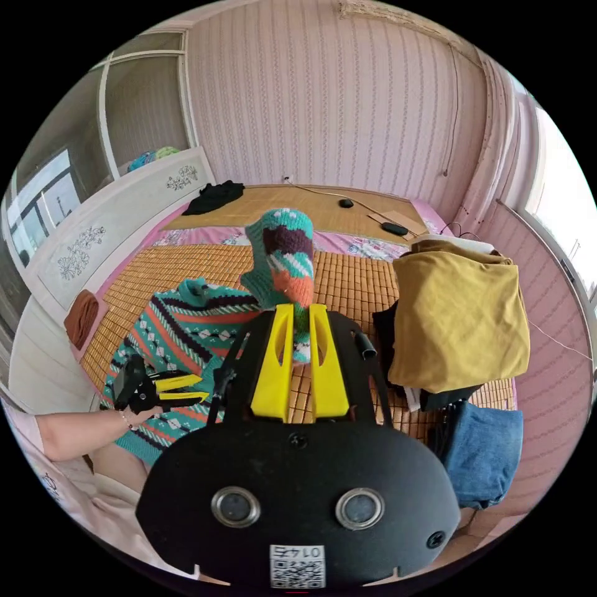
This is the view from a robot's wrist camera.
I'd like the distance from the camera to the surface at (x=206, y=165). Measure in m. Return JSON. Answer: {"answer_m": 1.469}
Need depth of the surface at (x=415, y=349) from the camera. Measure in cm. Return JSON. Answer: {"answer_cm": 25.0}
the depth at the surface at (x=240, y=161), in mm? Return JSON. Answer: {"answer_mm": 1482}
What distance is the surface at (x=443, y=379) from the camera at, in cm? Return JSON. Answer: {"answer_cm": 20.4}
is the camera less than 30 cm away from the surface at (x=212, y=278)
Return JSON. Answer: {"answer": false}
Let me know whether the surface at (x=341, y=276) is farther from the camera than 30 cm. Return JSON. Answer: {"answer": true}
